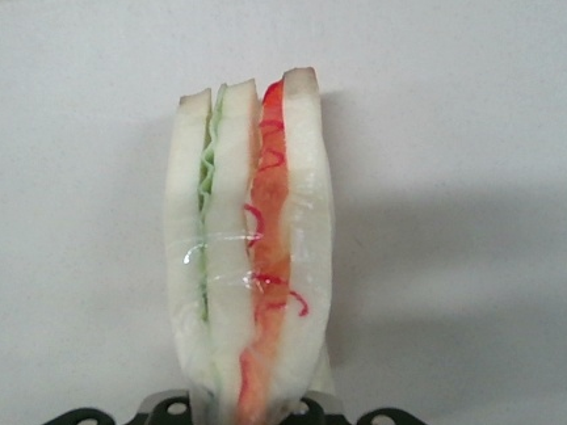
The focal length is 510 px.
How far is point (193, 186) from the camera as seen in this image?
0.466 feet

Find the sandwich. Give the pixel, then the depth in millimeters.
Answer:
(251, 239), 134 millimeters

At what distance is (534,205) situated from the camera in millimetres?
212

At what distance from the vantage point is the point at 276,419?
0.371 feet

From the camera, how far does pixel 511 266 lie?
0.711 ft

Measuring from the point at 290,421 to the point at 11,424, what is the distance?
18.5 centimetres

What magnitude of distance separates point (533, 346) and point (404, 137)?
0.109 m

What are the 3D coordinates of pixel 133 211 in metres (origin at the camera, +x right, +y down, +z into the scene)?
(-0.064, 0.000, 0.219)

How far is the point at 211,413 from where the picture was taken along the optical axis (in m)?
0.118

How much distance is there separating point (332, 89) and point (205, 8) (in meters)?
0.061

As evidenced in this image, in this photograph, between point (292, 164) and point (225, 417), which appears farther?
point (292, 164)

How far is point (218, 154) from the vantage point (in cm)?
14.6

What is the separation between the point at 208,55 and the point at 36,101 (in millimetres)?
75

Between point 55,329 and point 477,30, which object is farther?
point 55,329

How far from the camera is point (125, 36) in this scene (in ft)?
0.681

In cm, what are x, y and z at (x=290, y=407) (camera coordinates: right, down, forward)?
(0.2, 4.5, 11.9)

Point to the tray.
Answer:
[496,83]

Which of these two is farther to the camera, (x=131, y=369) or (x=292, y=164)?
(x=131, y=369)

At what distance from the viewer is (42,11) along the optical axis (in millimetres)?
207
